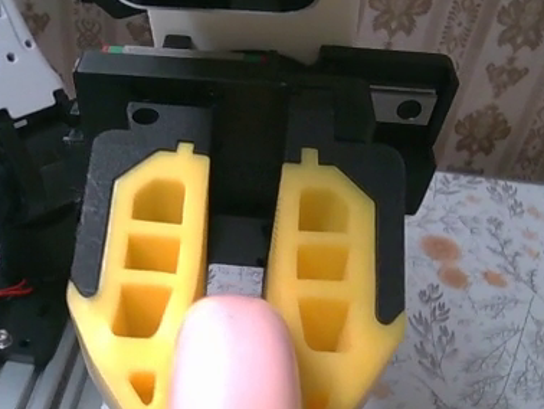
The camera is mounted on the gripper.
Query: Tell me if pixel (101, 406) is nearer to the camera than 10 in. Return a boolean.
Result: false
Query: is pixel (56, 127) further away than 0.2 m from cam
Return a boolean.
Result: true
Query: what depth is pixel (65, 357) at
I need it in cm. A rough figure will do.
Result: 39 cm
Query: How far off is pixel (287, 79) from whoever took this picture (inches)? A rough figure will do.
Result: 5 in
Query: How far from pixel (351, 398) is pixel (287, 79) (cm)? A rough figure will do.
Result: 7 cm
